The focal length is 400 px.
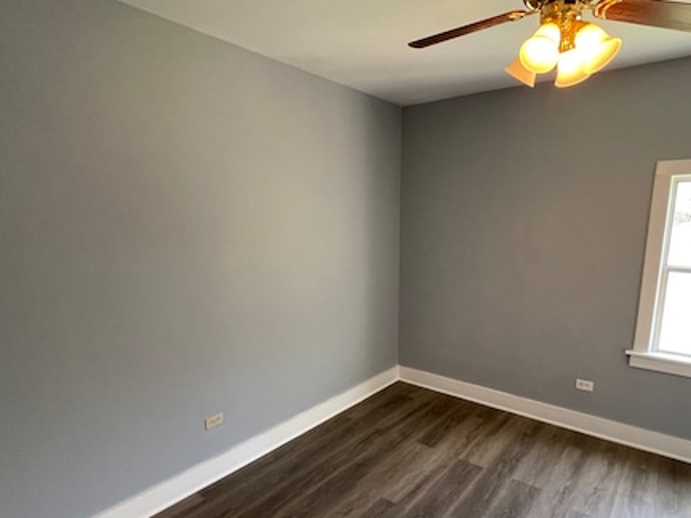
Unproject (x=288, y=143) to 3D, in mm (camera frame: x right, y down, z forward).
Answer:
(-349, -759, 2875)

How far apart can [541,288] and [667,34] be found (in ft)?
5.60

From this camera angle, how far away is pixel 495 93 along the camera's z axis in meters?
3.16

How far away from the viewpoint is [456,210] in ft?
11.3

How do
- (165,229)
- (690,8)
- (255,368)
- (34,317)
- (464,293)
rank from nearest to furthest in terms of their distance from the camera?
(690,8)
(34,317)
(165,229)
(255,368)
(464,293)

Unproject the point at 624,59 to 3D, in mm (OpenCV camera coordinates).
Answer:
(1762, -1233, 2438)

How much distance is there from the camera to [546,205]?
2928mm

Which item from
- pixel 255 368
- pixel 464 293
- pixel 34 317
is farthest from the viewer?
pixel 464 293

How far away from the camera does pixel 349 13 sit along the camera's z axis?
2.08 meters

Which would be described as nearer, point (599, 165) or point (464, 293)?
point (599, 165)

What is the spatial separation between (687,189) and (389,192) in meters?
2.23

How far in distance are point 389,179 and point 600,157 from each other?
1.71m

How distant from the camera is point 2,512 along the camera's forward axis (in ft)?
5.99

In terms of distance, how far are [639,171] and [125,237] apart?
10.1 ft

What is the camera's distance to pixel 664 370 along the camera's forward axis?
242 centimetres

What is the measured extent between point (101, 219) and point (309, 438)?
196cm

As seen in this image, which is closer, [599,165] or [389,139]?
[599,165]

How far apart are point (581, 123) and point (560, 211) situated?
0.61 metres

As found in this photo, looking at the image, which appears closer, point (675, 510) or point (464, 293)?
point (675, 510)

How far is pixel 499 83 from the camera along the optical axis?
3.03 metres

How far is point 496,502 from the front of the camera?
2.13 m

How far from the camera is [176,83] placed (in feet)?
7.65

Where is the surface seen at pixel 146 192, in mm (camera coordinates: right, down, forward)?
(-979, -315, 2228)
